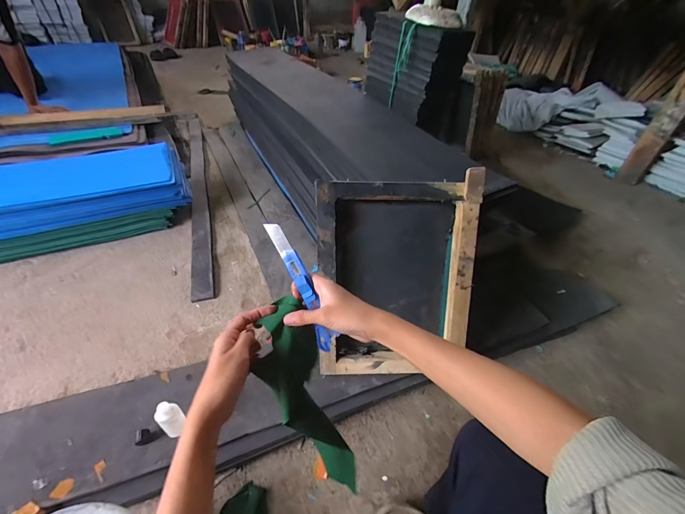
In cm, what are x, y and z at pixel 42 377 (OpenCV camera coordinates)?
(-68.7, 27.7, 73.4)

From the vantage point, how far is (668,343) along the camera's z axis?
0.91 metres

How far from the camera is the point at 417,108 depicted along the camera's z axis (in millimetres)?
1010

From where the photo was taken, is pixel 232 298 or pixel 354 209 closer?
pixel 354 209

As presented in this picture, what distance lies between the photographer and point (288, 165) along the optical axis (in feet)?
4.06

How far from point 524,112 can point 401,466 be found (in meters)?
2.15

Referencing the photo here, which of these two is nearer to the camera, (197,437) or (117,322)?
(197,437)

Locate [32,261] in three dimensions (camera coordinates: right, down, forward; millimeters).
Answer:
(-974, 14, 1006)

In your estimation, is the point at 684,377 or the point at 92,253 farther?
the point at 92,253

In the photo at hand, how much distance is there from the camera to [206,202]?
1263mm

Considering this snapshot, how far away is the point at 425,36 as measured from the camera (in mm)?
899

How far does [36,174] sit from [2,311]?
2.008ft

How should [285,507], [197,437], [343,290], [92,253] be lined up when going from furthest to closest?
[92,253], [285,507], [343,290], [197,437]

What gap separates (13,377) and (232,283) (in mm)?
519

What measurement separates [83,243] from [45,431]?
68.8 cm

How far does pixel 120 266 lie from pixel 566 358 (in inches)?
52.41

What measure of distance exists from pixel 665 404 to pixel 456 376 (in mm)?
885

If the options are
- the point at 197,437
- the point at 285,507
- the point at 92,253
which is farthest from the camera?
the point at 92,253

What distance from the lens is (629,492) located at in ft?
0.70

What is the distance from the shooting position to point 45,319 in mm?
844

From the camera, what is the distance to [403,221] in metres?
0.66

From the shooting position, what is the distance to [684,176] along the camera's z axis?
1712 millimetres

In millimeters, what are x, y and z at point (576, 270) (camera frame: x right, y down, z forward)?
(869, 48, 1186)
